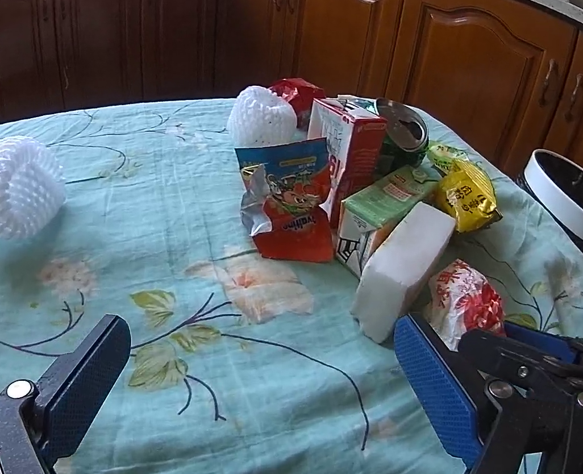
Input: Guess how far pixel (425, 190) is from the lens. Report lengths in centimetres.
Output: 22.9 cm.
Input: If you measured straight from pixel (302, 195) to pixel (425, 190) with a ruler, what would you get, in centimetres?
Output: 8.6 cm.
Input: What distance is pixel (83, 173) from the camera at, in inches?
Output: 10.4 in.
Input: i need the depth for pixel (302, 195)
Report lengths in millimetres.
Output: 228 mm.
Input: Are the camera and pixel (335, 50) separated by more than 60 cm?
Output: Yes.
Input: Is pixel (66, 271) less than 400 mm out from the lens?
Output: Yes.
